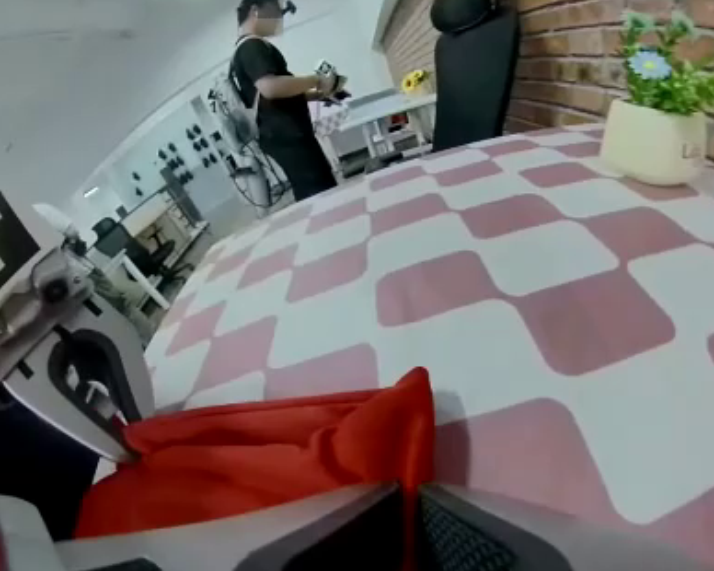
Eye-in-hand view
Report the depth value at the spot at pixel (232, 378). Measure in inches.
Around 9 in.
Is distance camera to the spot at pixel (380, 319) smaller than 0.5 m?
yep
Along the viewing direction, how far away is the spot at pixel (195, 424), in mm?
Close to 184 mm.
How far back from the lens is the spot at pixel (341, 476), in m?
It's 0.11 m away.
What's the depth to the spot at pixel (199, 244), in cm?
The spot at pixel (199, 244) sits about 438 cm away.
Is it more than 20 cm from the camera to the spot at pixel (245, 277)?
yep
